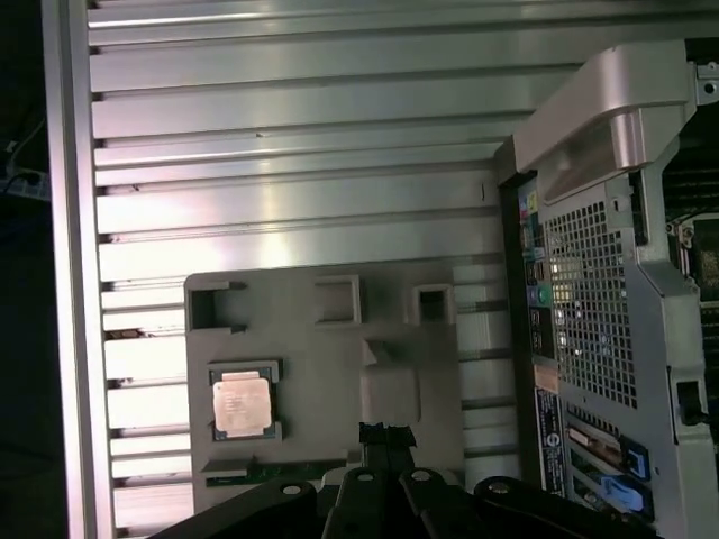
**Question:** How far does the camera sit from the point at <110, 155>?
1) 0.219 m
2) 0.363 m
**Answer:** 2)

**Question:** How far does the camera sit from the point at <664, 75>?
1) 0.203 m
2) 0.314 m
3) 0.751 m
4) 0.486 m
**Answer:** 1)

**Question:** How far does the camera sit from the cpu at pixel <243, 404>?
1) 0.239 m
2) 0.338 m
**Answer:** 2)

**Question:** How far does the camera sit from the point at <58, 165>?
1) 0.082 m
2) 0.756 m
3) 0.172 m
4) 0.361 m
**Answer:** 4)

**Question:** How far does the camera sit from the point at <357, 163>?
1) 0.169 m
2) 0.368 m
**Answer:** 2)

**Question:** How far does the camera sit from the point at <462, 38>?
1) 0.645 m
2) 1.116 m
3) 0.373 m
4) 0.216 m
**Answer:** 3)

